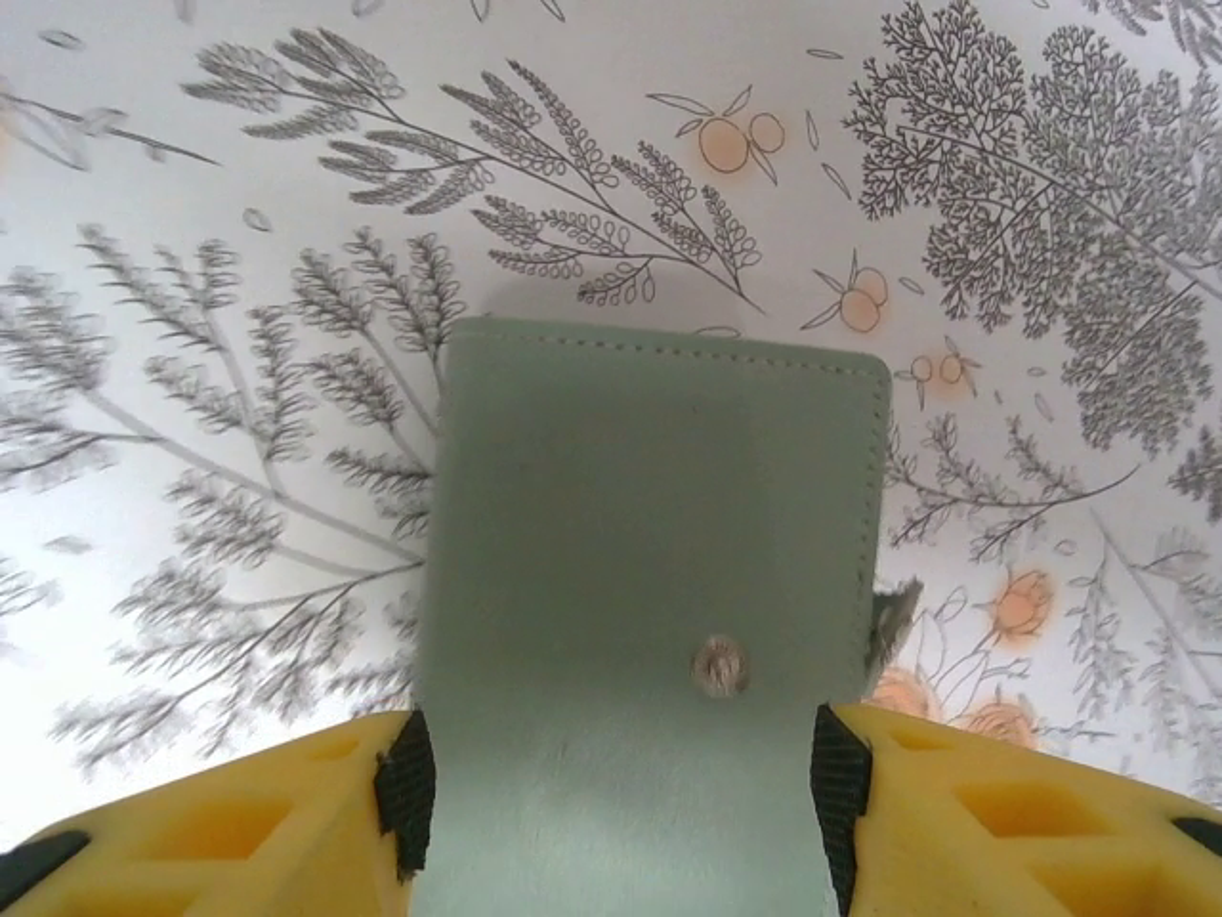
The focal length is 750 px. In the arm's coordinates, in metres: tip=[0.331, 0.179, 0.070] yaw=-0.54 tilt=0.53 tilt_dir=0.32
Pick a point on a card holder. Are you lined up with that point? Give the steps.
Card holder: at (650, 554)
Where the gripper would land: (563, 676)
Gap right in the image ~ 0.013 m
Gap up in the image ~ 0.019 m
Image right, in the arm's axes = (cos(yaw), sin(yaw)) = (cos(-0.54), sin(-0.54)) = (0.858, -0.514)
Image up, in the arm's axes = (-sin(yaw), cos(yaw)) = (0.514, 0.858)
Move = gap right * image right + gap up * image up = 0.013 * (0.858, -0.514) + 0.019 * (0.514, 0.858) = (0.021, 0.010) m
Goal = tip + move = (0.331, 0.179) + (0.021, 0.010) = (0.352, 0.189) m
Length of the move = sqrt(0.021**2 + 0.010**2) = 0.023 m
Lined up (within 0.02 m)? 0.023 >= 0.02, so no
